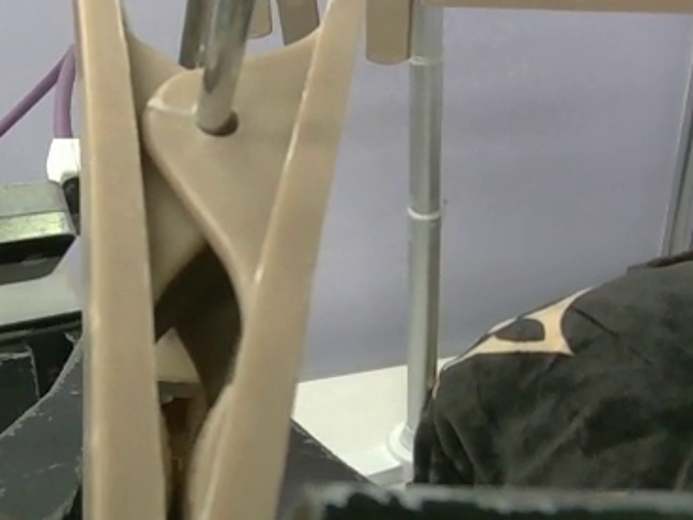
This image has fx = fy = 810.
estimated depth of the spot at pixel column 669, row 151 - 91.8 cm
the spot at pixel column 569, row 470 distance to camera - 57.4 cm
depth to the spot at pixel column 455, row 224 - 89.2 cm
the spot at pixel column 395, row 344 z distance from camera - 93.8 cm
the spot at pixel column 196, row 303 distance to camera - 8.0 cm
the spot at pixel column 186, row 166 distance to camera - 8.1 cm
